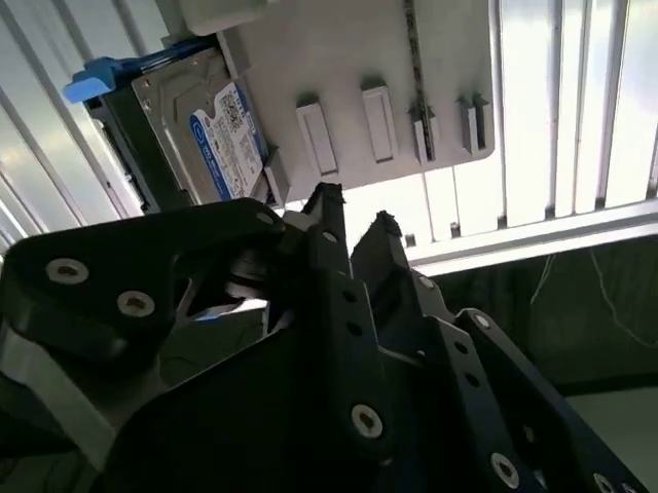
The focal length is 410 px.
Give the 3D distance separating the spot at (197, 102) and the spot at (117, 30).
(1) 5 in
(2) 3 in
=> 1
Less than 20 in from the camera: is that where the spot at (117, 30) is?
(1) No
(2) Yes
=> 2
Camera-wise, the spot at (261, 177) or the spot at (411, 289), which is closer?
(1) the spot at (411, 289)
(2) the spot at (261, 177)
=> 1
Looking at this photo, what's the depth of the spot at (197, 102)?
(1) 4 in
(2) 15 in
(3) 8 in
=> 3
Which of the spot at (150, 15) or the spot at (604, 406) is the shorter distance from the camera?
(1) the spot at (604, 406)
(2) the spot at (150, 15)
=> 2
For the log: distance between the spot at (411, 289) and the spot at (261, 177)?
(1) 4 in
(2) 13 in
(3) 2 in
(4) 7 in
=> 4
